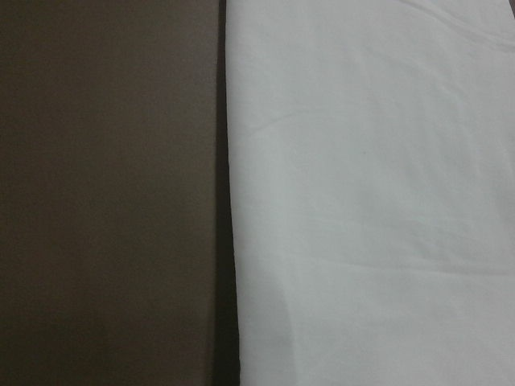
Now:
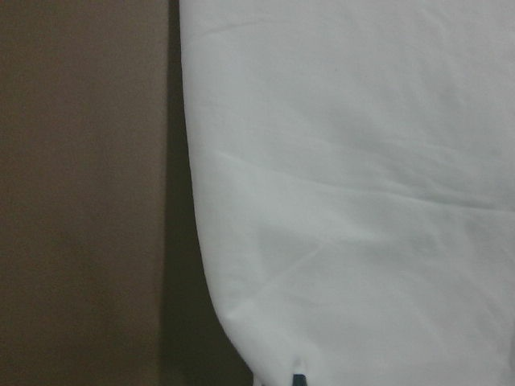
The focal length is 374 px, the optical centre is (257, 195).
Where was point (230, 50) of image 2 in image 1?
[271, 145]
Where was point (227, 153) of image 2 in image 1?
[271, 245]
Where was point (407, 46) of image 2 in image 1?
[427, 122]
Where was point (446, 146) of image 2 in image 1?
[464, 218]
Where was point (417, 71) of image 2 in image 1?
[436, 147]
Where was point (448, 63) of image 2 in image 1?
[464, 135]
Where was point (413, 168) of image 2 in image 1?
[435, 243]
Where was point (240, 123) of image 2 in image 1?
[281, 215]
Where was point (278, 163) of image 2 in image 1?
[315, 250]
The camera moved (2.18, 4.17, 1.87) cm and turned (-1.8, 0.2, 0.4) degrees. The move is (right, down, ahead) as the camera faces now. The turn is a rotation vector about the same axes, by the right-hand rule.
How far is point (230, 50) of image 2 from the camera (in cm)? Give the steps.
Match in image 1: (271, 145)
Lens distortion: small
With the camera's turn undone = (271, 145) rotated by (1.8, -0.2, -0.4) degrees = (269, 133)
Parallax in y = 133 - 50 = 83 px
Pixels from centre = 133 - 195 = -62 px
Depth = (focal length * move down - pixels from centre * move ahead) / parallax = (374 * 4.17 - (-62) * 1.87) / 83 = (1559.58 - (-115.94)) / 83 = 1675.52 / 83 = 20.2 cm
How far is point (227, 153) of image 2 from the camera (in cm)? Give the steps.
Match in image 1: (271, 245)
Lens distortion: small
With the camera's turn undone = (271, 245) rotated by (1.8, -0.2, -0.4) degrees = (270, 233)
Parallax in y = 233 - 153 = 80 px
Pixels from centre = 233 - 195 = 38 px
Depth = (focal length * move down - pixels from centre * move ahead) / parallax = (374 * 4.17 - 38 * 1.87) / 80 = (1559.58 - 71.06) / 80 = 1488.52 / 80 = 18.6 cm
